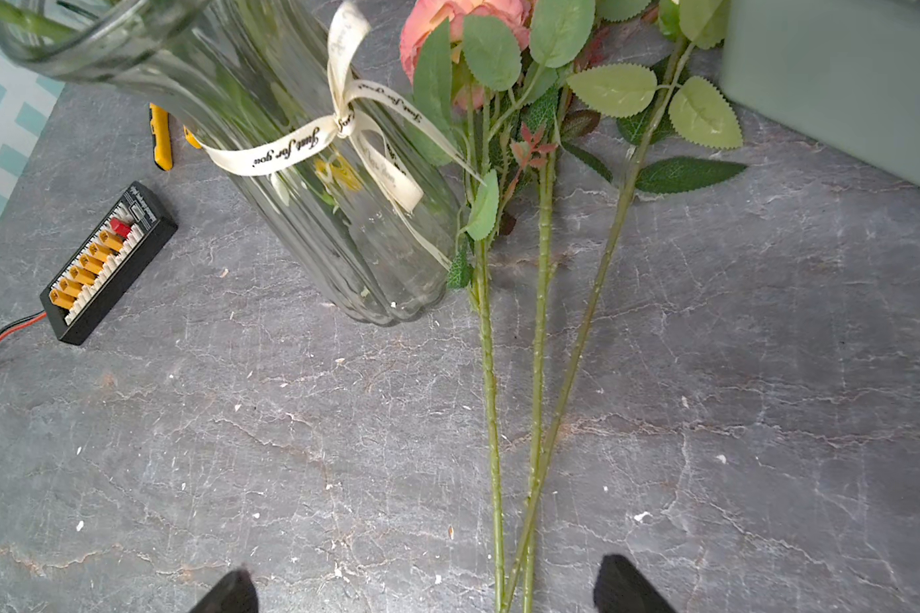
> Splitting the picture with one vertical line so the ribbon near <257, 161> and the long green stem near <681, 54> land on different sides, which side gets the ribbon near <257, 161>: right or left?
Left.
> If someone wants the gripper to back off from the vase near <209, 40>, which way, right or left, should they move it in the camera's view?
Right.
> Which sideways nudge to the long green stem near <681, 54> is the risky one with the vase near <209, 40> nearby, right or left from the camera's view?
Left.
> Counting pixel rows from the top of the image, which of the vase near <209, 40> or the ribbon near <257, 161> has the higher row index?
The ribbon.
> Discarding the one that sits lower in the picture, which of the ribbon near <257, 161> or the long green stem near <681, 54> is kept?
The long green stem.
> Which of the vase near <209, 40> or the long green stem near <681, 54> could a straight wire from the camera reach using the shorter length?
The vase.
